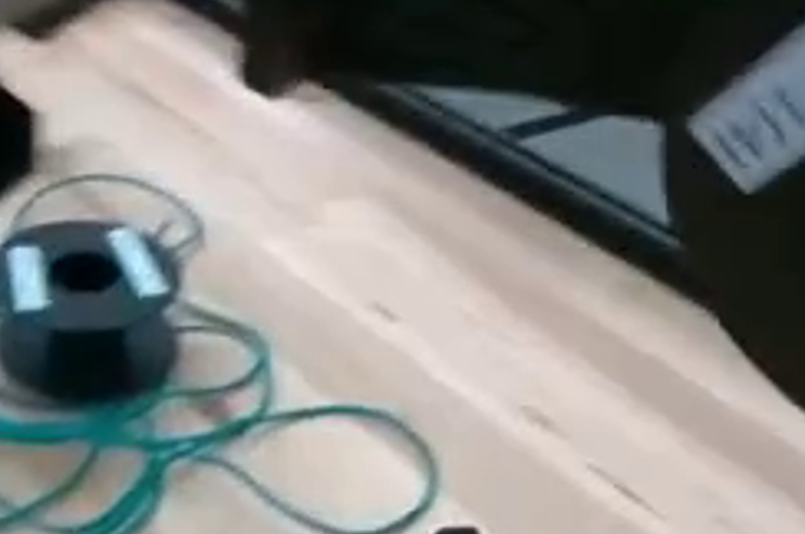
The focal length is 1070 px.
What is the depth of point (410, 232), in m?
0.516
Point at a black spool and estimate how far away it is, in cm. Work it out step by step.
Location: (80, 275)
Opposite edges: (1, 313), (166, 313)
Size in the image = 166 − 1 = 165 px
Physical size ≈ 5.5 cm
Depth = focal length × physical size ÷ size in the image = 1070 × 5.5 ÷ 165 = 35.7 cm
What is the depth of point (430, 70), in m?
0.147
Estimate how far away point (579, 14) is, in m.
0.132
